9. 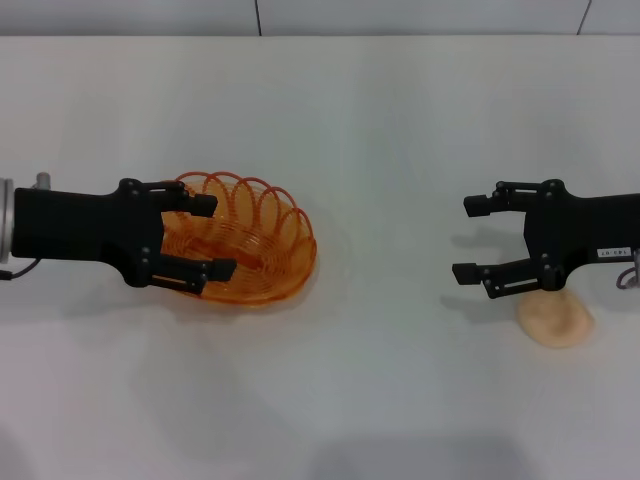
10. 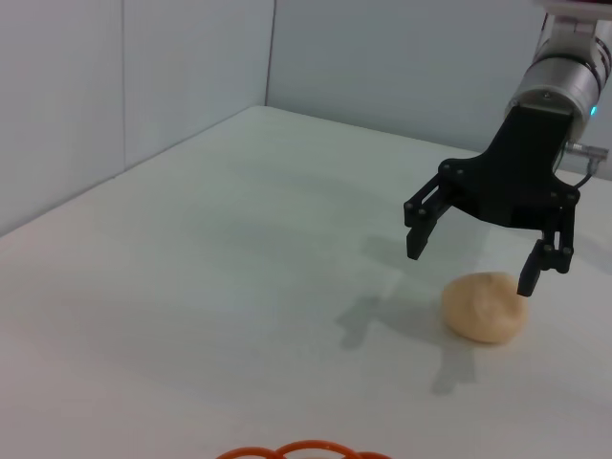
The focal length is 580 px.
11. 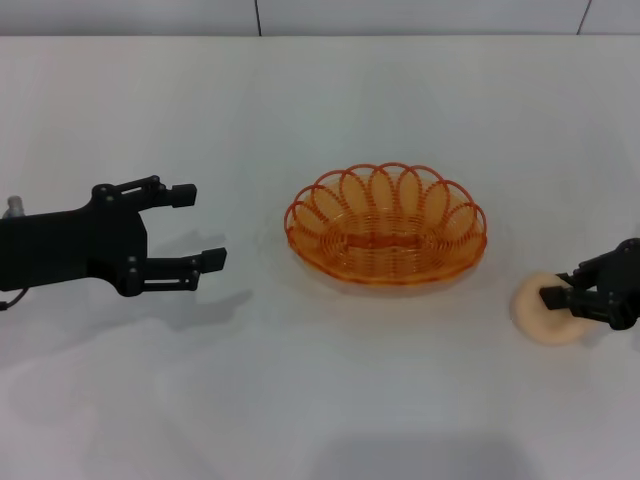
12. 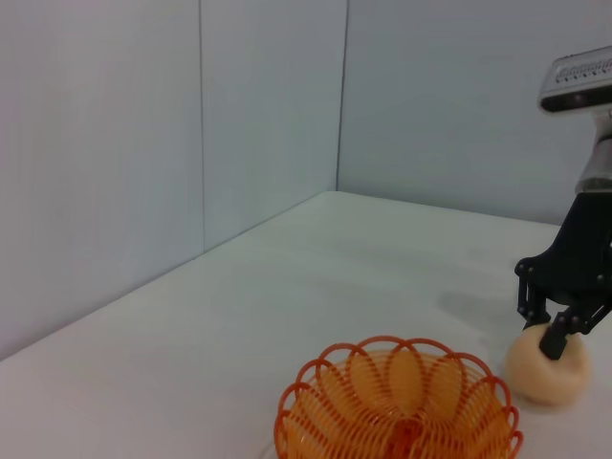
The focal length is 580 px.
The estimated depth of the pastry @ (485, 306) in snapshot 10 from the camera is forty-five centimetres.
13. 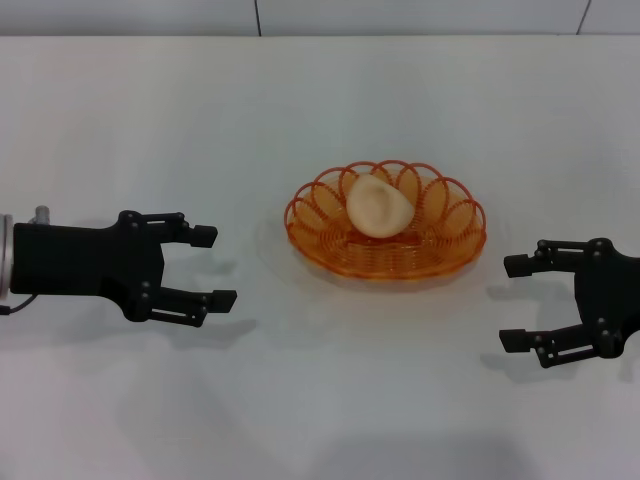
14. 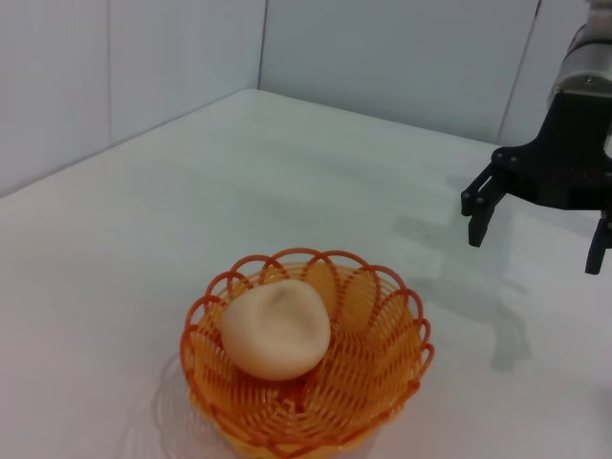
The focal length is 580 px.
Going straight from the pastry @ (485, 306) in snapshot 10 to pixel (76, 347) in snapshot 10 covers thirty centimetres.
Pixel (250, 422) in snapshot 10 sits thirty-six centimetres from the camera.
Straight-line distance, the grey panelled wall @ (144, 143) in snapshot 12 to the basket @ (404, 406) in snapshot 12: thirty-five centimetres.
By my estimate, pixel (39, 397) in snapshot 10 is thirty-six centimetres from the camera.
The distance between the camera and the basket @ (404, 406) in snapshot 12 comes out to forty-two centimetres.
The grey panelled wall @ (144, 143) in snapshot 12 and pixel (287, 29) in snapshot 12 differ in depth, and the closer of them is the grey panelled wall @ (144, 143) in snapshot 12.
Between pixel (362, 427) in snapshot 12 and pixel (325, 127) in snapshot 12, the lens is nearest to pixel (362, 427) in snapshot 12.
